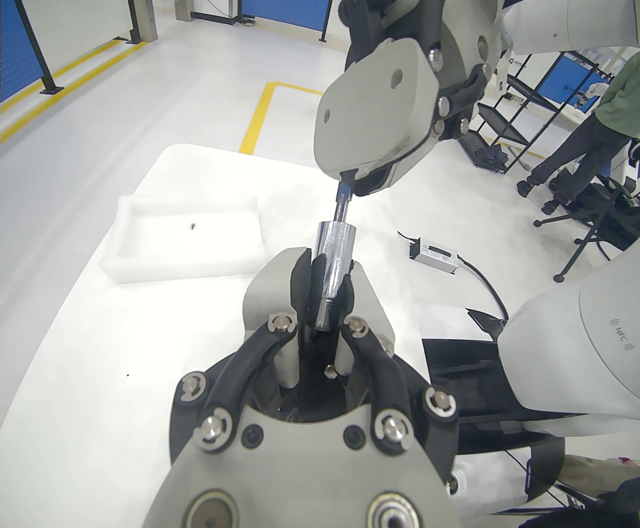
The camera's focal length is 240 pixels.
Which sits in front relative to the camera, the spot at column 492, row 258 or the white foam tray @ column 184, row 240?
the white foam tray @ column 184, row 240

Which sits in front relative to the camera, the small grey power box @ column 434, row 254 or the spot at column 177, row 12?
the small grey power box @ column 434, row 254

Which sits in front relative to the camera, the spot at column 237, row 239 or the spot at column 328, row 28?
the spot at column 237, row 239

